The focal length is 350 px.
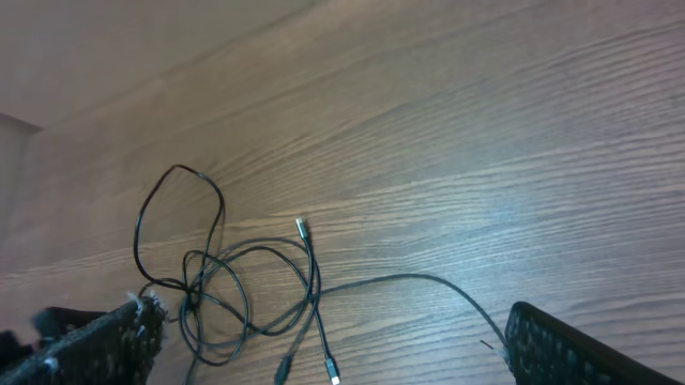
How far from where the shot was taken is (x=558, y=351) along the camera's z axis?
0.244 ft

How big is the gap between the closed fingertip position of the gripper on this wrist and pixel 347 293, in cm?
36.7

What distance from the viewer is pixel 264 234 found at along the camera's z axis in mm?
525

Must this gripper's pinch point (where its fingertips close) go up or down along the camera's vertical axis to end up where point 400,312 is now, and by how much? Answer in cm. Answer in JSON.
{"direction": "down", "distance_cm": 11.1}

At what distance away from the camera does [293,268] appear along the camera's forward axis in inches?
19.22

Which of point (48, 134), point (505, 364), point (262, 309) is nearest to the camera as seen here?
point (505, 364)

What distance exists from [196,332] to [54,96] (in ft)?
2.241

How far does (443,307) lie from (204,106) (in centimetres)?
55.1

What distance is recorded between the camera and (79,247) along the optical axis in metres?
0.704

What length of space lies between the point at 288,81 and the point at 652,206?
51.6 cm

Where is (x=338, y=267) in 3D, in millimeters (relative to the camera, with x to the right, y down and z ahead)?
(-1, 103, 462)

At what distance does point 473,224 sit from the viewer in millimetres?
409

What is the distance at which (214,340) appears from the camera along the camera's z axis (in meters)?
0.510

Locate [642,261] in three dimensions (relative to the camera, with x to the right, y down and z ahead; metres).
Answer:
(0.297, 0.069, 0.336)

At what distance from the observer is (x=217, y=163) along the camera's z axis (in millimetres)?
611

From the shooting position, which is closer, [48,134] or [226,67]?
[226,67]

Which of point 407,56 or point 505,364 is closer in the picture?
point 505,364

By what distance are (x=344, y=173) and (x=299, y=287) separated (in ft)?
0.559

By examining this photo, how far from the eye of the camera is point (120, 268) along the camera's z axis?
2.083ft

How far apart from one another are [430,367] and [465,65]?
0.384m

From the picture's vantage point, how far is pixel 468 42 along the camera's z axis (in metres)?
0.479

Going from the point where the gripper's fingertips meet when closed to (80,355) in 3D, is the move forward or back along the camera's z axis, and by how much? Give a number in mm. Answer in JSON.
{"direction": "back", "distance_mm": 30}

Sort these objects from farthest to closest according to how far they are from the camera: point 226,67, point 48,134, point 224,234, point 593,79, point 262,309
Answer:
point 48,134 > point 226,67 > point 224,234 > point 262,309 > point 593,79

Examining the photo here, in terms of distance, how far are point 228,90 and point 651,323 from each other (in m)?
0.677

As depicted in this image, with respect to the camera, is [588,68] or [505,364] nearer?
[505,364]

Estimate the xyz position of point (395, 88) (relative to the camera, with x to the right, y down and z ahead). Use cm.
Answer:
(8.1, -14.9, 50.6)

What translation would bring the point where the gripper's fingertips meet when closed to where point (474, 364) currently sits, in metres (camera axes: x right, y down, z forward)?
(0.145, 0.151, 0.274)
